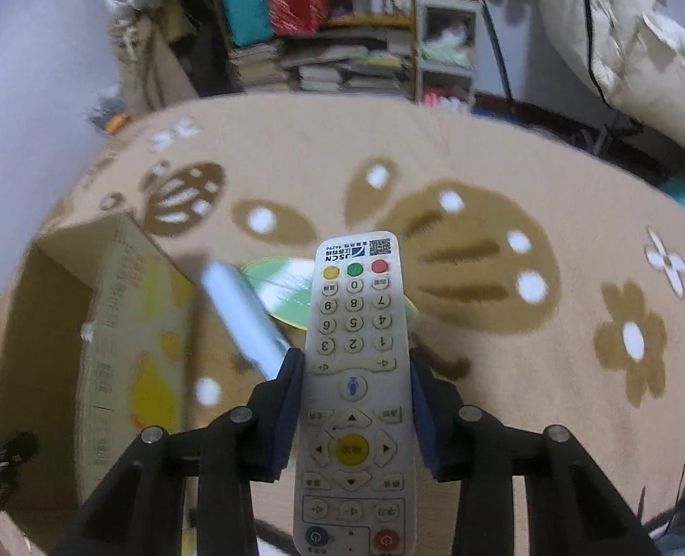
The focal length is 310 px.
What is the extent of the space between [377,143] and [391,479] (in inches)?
12.63

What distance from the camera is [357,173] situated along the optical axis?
0.29 meters

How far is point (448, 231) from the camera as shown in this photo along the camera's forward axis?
247 mm

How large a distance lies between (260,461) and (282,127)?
15.03 inches

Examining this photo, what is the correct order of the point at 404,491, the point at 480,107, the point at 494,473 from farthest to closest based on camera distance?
the point at 480,107, the point at 404,491, the point at 494,473

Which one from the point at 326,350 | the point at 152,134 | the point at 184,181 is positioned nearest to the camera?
the point at 326,350

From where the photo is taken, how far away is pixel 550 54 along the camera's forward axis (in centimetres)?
72.1

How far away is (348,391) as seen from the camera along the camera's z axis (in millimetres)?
105

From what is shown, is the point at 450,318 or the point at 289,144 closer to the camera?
the point at 450,318

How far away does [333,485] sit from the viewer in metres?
0.08

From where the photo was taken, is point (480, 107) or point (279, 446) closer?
point (279, 446)

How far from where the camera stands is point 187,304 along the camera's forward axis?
23.1cm

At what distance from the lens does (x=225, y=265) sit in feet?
0.75

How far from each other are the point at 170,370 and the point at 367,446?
170mm

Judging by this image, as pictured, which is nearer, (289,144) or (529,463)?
(529,463)

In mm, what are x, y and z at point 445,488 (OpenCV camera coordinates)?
(65, 136, 155)

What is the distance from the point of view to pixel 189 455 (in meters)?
0.06

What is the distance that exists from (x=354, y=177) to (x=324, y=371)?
0.23 meters

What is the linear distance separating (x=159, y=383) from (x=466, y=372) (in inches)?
8.38

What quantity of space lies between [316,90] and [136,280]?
1.07 meters

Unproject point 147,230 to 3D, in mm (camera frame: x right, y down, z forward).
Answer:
(-217, -53, 287)

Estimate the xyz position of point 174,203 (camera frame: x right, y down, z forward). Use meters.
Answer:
(-0.190, -0.083, 0.299)

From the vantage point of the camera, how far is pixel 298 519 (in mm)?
78
